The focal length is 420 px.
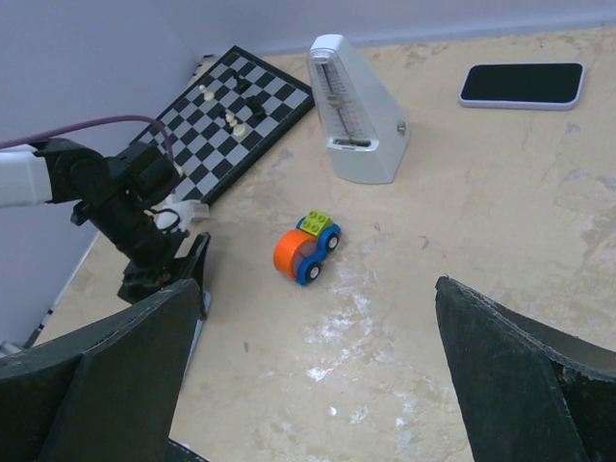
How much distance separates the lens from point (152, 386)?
0.112m

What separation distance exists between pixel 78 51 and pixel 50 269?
41.8 centimetres

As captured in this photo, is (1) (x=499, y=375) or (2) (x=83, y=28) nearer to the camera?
(1) (x=499, y=375)

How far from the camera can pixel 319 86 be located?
0.506m

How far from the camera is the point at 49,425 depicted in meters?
0.075

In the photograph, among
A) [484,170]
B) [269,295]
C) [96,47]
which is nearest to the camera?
[484,170]

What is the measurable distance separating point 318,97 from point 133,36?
0.584m

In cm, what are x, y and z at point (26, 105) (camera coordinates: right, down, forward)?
(-49.3, -22.0, 73.9)

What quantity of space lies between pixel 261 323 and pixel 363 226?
0.191 metres

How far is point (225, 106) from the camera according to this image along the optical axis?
81.4cm

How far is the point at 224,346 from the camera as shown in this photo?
0.574 metres

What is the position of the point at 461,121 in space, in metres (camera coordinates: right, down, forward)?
(0.217, -0.154, 0.586)

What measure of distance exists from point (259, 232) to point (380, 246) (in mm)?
198

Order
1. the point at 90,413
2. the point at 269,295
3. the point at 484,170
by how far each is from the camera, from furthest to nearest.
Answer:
the point at 269,295, the point at 484,170, the point at 90,413

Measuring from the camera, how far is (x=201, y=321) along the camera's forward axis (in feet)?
1.978

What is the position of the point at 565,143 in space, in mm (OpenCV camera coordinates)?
(318, -107, 505)

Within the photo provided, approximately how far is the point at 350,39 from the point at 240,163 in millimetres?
325

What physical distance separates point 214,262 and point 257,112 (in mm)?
278

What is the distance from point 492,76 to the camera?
1.939 ft

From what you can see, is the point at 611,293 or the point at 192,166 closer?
the point at 611,293

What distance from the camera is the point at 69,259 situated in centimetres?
83.6

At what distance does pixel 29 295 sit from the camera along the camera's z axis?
2.578 feet

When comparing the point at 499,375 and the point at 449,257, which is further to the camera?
the point at 449,257
